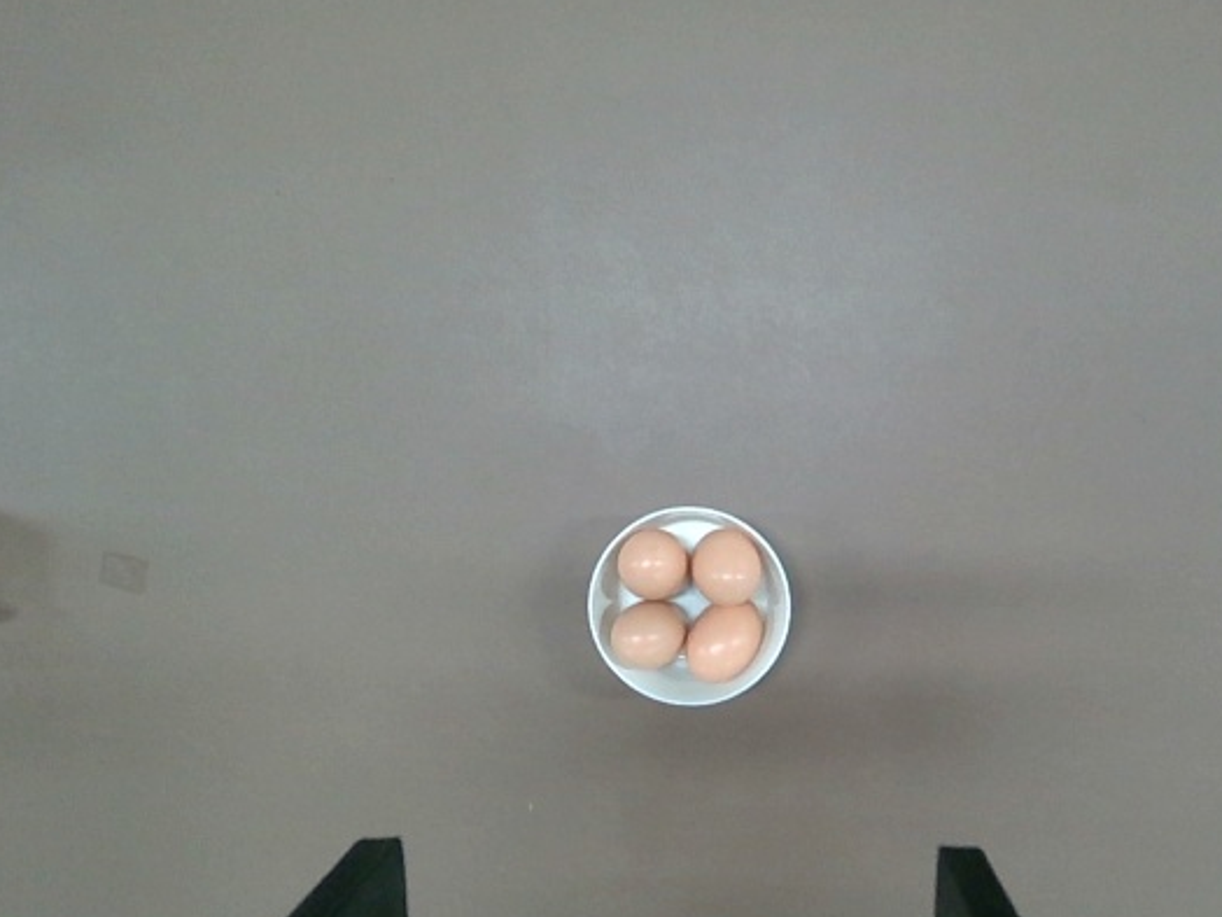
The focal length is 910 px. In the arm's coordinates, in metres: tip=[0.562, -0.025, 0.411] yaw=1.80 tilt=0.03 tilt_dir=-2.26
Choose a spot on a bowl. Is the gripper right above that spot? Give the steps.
Bowl: pixel (691, 607)
Spot straight below the gripper: (723, 579)
Gap right in the image ≈ -0.020 m
Gap up in the image ≈ -0.021 m
Image right, in the arm's axes = (cos(yaw), sin(yaw)) = (cos(1.80), sin(1.80)) = (-0.227, 0.974)
Image up, in the arm's axes = (-sin(yaw), cos(yaw)) = (-0.974, -0.227)
Move = gap right × image right + gap up × image up = -0.020 × (-0.227, 0.974) + (-0.021) × (-0.974, -0.227) = (0.025, -0.015) m
Goal = tip + move = (0.562, -0.025) + (0.025, -0.015) = (0.587, -0.040) m
Length of the move = √(0.025² + (-0.015)²) = 0.029 m
Lined up (within 0.02 m)? 0.029 ≥ 0.02, so no
